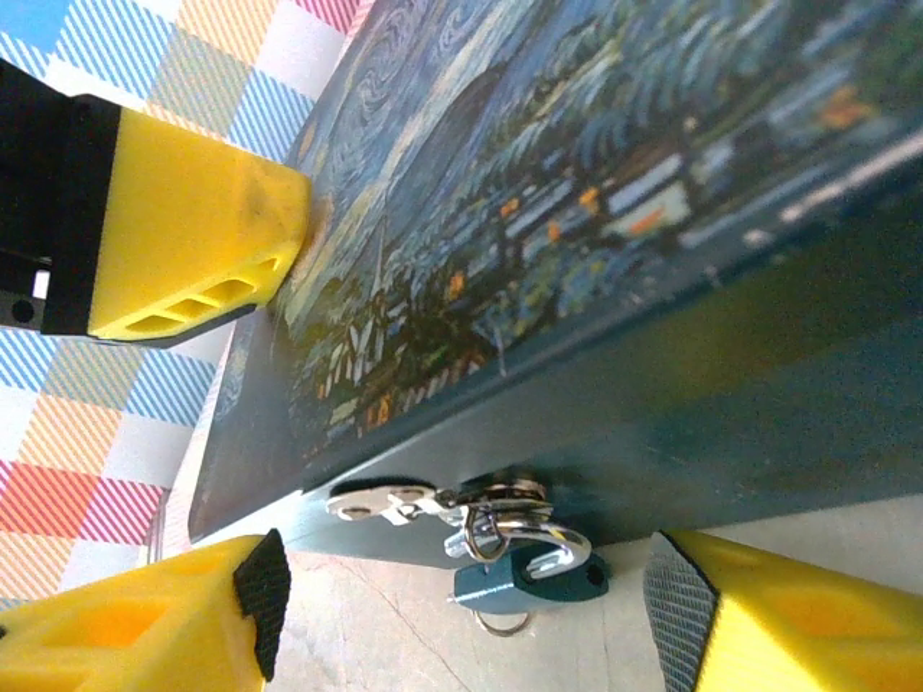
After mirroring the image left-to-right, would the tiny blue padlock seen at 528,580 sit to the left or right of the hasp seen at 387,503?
left
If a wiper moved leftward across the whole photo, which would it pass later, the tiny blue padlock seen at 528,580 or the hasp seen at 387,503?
the hasp
